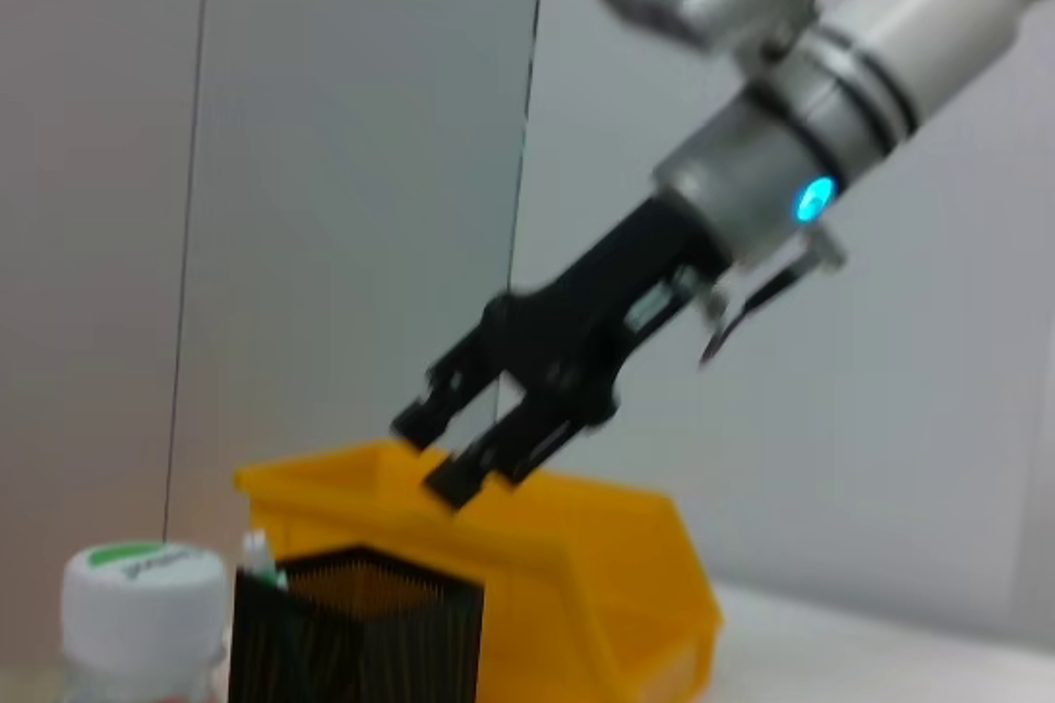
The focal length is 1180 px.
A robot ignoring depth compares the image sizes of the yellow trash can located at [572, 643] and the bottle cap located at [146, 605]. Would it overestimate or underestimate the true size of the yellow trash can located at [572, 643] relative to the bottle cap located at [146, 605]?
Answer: Underestimate
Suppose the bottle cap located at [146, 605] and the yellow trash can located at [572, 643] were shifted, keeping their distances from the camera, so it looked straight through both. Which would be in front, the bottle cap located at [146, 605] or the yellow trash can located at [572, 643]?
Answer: The bottle cap
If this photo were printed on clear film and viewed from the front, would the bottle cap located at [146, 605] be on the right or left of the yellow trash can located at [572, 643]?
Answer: Left
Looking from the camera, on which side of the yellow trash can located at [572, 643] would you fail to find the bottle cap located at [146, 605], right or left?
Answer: Right
